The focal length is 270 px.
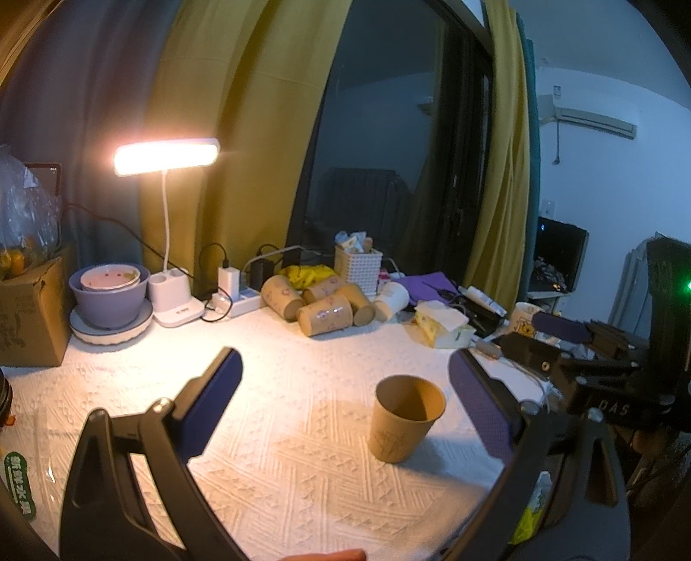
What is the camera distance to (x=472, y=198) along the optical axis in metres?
1.14

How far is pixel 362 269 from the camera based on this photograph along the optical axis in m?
0.68

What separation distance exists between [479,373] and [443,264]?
1227 mm

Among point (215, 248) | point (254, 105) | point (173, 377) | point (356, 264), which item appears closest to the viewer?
point (173, 377)

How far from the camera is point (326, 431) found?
0.28 metres

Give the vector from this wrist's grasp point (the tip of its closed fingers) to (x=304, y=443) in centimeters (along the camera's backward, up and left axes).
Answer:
(-12.1, -14.5, 4.2)

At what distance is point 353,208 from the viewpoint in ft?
2.76

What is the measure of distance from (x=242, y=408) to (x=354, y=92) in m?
0.89

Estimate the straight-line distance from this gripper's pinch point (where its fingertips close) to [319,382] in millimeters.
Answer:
258

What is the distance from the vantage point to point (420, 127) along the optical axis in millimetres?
954

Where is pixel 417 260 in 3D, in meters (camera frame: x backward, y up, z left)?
(-1.193, 0.096, -0.344)

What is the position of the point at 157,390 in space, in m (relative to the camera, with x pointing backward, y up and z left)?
(-0.261, -0.142, 0.241)

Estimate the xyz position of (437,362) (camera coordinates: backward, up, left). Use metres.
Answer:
(-0.453, -0.150, -0.175)

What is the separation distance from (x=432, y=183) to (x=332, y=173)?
1.904 feet

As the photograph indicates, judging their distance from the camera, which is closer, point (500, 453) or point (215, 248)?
point (500, 453)

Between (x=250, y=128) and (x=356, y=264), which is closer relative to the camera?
(x=250, y=128)

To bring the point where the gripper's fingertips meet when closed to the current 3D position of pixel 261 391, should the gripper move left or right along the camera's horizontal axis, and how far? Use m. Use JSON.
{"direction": "left", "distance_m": 0.108}

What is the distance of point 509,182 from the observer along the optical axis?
1.04m

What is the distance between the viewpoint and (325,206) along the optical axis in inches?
29.77

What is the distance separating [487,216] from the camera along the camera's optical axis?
1102mm

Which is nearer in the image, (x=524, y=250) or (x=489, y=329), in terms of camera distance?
(x=489, y=329)

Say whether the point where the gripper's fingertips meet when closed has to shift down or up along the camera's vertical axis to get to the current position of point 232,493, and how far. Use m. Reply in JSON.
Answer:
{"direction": "down", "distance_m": 0.161}

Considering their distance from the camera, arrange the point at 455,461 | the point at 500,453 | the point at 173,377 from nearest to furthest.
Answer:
1. the point at 500,453
2. the point at 455,461
3. the point at 173,377

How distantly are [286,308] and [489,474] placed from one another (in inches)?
17.40

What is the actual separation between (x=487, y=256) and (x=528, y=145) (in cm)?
66.0

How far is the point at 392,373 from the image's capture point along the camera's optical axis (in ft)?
1.35

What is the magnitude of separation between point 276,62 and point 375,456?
66.7 centimetres
